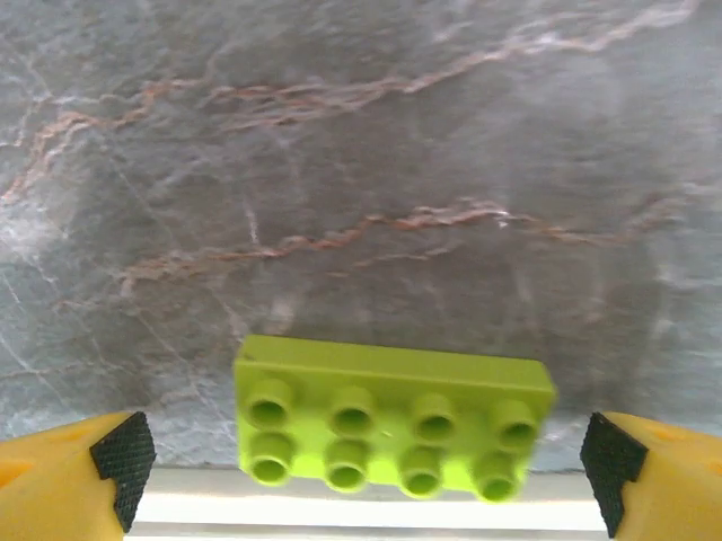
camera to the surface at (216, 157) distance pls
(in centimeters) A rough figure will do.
8
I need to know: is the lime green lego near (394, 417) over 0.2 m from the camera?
no
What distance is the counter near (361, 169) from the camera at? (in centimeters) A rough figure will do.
8
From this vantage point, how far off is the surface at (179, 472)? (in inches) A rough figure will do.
4
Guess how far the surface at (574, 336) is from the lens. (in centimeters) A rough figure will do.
9
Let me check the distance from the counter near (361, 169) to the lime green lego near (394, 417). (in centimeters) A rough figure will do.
5
